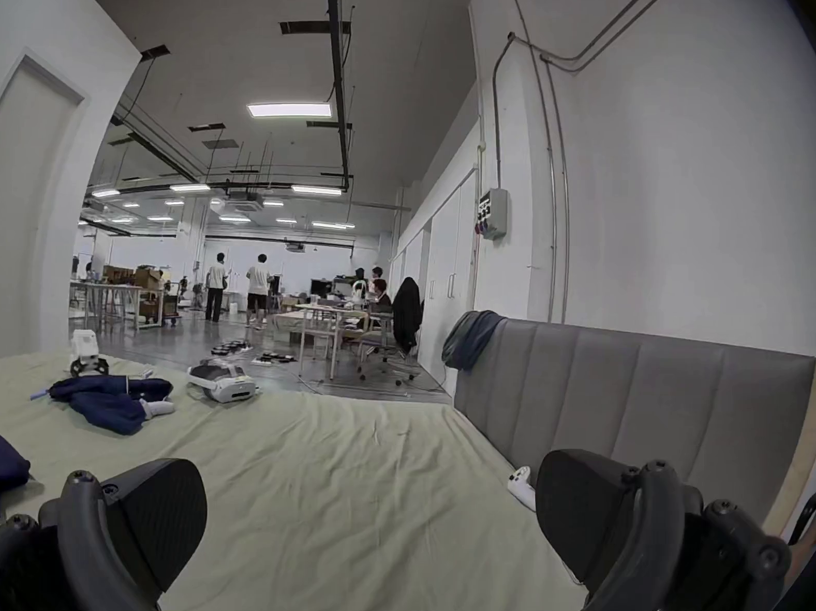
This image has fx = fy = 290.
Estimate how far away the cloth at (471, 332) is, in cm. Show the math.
Real size ≈ 23.7 cm
Edge pixels: (450, 367), (486, 310)
Size in the image = √((486 − 450)² + (367 − 310)²) = 67 px
Distance = focal length × real size ÷ size in the image = 290 × 23.7 ÷ 67 = 102.6 cm
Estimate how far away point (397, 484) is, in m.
0.563
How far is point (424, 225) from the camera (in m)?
5.093
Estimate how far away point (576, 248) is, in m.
1.716
